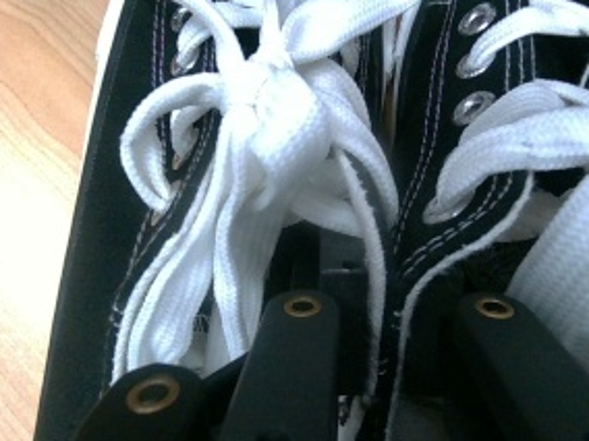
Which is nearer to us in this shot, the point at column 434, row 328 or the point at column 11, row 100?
point at column 434, row 328
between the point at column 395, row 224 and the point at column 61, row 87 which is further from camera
point at column 61, row 87
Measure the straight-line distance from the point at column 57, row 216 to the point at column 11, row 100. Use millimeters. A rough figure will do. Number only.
48
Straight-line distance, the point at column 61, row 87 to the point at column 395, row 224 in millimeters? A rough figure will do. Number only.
138
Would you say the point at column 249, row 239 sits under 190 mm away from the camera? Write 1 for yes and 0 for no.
1
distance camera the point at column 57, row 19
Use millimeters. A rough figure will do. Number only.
176
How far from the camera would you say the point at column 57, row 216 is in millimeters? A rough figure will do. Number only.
158
